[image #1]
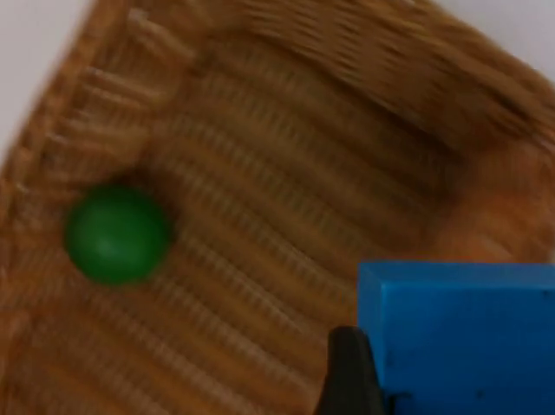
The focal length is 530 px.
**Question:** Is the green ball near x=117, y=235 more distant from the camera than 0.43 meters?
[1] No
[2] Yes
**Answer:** [1] No

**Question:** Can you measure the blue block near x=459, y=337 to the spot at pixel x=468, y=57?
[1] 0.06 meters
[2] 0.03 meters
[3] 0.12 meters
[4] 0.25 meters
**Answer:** [3] 0.12 meters

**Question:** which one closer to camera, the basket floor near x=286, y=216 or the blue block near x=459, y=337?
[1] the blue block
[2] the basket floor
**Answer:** [1] the blue block

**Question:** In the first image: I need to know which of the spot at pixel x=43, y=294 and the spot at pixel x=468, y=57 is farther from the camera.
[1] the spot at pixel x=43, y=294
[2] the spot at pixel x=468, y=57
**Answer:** [1] the spot at pixel x=43, y=294

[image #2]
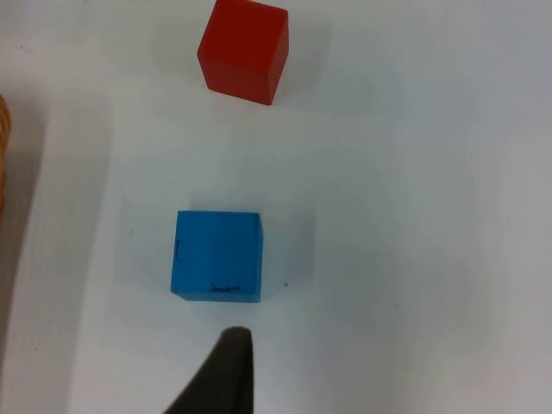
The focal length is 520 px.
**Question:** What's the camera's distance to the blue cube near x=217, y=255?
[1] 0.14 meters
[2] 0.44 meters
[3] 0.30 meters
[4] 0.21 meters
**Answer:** [3] 0.30 meters

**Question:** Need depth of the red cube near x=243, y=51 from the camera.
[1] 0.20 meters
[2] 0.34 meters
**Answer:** [2] 0.34 meters

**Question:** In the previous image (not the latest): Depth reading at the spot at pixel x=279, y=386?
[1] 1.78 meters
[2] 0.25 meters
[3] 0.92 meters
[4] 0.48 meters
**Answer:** [2] 0.25 meters

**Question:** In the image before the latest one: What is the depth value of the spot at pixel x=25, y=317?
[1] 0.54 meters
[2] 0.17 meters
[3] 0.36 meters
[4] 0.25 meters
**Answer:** [4] 0.25 meters

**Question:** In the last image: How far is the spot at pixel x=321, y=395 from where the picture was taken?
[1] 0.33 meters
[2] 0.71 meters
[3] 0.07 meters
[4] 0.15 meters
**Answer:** [1] 0.33 meters

